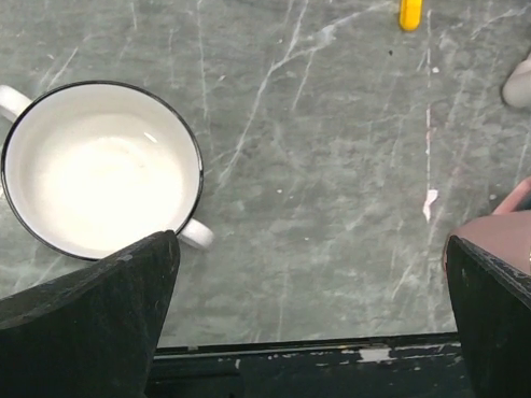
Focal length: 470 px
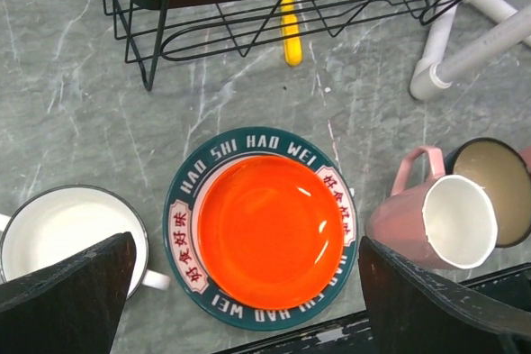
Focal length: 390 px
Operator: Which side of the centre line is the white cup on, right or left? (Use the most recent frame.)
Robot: left
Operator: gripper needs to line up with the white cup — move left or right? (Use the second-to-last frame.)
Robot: left
